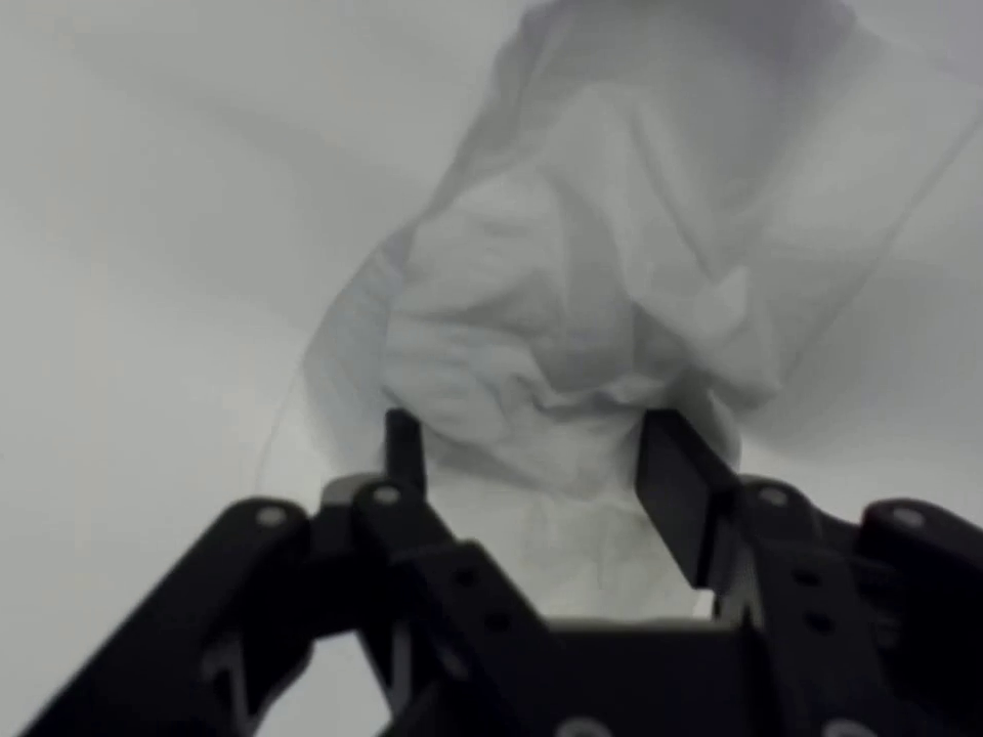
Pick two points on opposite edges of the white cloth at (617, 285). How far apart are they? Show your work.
Actual span ~ 8.4 cm
Opposite edges: (442, 182), (782, 383)
Span in pixels = sqrt((782 - 442)**2 + (383 - 182)**2) = 395 px
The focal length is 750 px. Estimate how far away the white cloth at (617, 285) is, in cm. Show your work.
Distance = focal length * actual span / span in pixels = 750 * 8.4 / 395 = 15.9 cm
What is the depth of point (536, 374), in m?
0.155
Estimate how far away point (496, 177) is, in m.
0.157
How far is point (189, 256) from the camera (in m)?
0.198
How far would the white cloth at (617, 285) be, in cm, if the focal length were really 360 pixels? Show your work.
Distance = focal length * actual span / span in pixels = 360 * 8.4 / 395 = 7.7 cm
